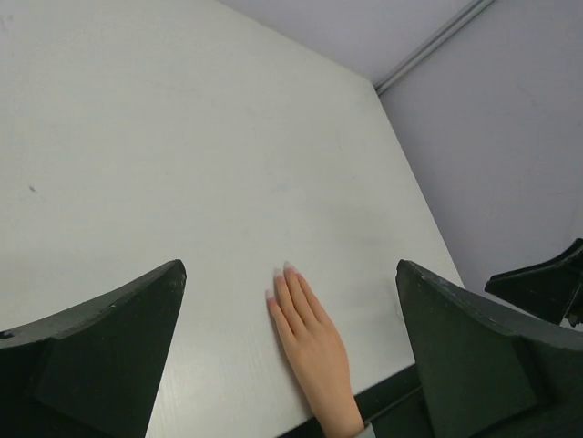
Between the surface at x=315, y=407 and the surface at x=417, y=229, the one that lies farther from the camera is the surface at x=417, y=229.
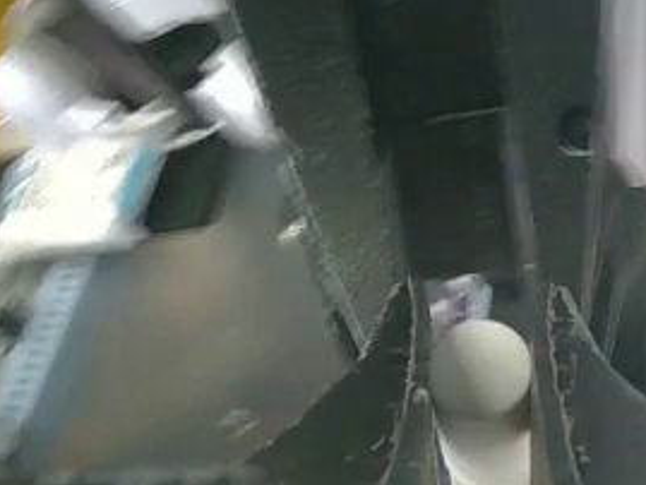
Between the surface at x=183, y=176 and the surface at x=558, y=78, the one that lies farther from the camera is the surface at x=183, y=176.
